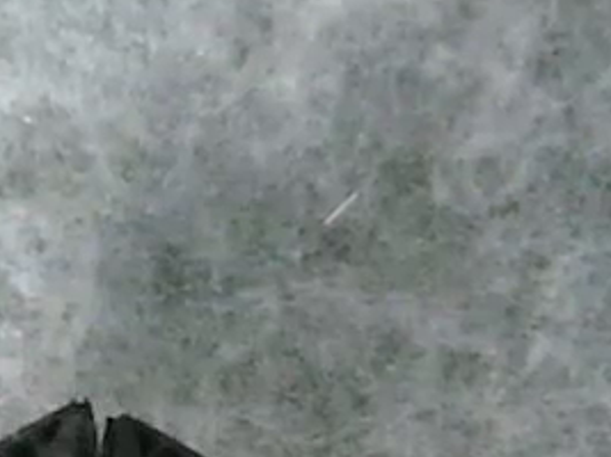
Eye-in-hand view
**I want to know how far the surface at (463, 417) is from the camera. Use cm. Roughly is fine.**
14 cm or so.

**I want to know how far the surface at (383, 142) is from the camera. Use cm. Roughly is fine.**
13 cm or so.

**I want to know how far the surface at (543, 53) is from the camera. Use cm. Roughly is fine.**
13 cm or so.

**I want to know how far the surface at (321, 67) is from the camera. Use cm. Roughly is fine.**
13 cm or so.

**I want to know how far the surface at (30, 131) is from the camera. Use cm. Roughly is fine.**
12 cm or so.

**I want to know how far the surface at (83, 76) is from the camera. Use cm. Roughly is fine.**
12 cm or so.

